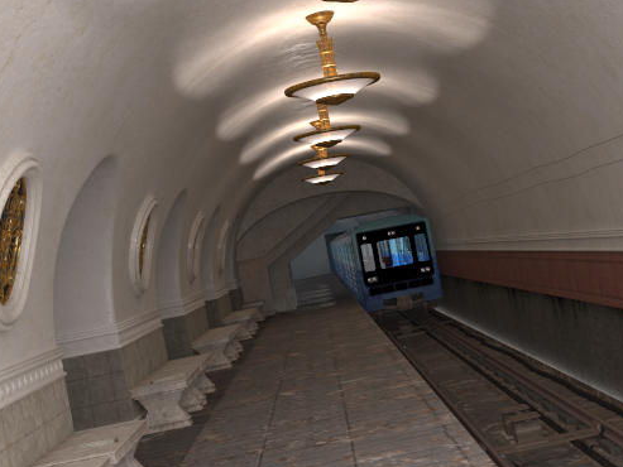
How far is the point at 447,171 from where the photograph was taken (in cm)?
2245

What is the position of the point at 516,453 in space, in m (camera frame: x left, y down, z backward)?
(-2.38, 2.56, -12.92)

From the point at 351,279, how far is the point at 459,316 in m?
7.45

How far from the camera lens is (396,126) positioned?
21.3 m

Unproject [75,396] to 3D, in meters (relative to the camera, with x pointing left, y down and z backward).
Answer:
(2.49, 1.73, -12.21)

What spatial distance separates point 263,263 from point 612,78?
2289 cm

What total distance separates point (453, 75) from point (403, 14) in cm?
272

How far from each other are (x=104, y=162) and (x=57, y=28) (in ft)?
13.1

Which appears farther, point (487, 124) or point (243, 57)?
point (487, 124)

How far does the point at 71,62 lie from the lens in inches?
310

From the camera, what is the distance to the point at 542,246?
1650 centimetres

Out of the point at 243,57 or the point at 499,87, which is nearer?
the point at 243,57

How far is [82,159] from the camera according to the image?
9667 mm

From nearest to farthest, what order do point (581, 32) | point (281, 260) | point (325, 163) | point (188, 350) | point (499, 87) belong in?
1. point (581, 32)
2. point (499, 87)
3. point (188, 350)
4. point (325, 163)
5. point (281, 260)

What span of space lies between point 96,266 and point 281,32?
3.18 m

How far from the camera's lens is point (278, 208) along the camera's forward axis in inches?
1230

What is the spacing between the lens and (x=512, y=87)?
42.9 feet

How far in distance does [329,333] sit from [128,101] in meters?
11.8

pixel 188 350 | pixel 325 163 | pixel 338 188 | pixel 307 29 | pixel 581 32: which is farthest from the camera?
pixel 338 188

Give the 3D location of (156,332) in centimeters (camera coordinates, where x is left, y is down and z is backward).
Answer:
(201, 129, -1491)

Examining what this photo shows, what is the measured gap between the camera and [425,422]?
31.3 feet

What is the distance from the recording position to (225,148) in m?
18.0

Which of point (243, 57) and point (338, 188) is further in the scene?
point (338, 188)
